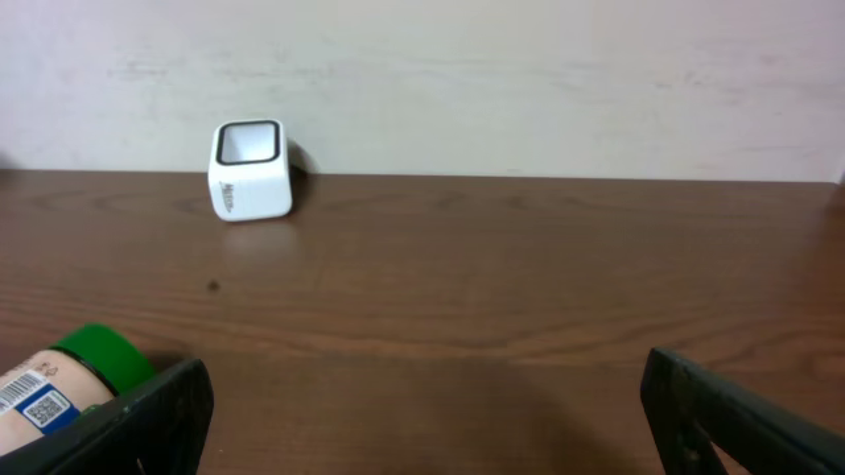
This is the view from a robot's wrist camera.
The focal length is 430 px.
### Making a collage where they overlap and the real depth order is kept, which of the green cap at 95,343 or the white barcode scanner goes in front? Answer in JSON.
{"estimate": "the green cap"}

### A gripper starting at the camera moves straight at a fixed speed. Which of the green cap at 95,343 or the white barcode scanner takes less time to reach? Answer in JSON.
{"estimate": "the green cap"}

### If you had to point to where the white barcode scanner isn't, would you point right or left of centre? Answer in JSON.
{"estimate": "right"}

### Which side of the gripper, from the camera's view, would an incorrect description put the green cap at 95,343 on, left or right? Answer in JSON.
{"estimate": "right"}

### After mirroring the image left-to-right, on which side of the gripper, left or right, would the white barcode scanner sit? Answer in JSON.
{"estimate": "right"}

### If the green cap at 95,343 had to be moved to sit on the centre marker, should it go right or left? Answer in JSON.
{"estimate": "right"}

